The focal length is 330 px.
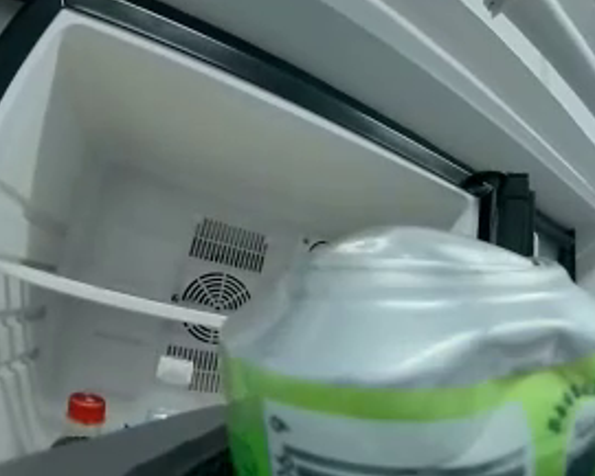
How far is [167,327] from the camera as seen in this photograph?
37.1 centimetres

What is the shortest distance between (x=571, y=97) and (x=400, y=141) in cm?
136.2

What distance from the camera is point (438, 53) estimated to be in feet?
2.928

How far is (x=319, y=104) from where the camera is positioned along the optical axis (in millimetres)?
238

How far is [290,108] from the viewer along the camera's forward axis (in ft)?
0.752

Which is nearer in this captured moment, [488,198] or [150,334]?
[488,198]

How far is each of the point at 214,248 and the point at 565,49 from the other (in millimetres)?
1154

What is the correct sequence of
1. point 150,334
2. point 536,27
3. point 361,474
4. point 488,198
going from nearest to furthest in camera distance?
point 361,474
point 488,198
point 150,334
point 536,27

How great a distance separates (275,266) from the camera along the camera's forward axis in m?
0.427

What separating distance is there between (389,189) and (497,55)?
1.006 meters

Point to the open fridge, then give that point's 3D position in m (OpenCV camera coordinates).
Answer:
[172, 292], at (-0.140, 0.061, 0.379)

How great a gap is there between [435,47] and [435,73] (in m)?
0.126

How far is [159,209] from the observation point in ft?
1.270

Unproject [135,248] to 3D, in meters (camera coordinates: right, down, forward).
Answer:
(-0.181, 0.013, 0.374)

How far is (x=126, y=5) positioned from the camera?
194 mm

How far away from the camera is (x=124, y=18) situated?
19.4 centimetres

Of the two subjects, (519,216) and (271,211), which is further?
(271,211)

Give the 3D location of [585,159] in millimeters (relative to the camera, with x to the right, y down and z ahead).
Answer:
(1362, -387, 1168)
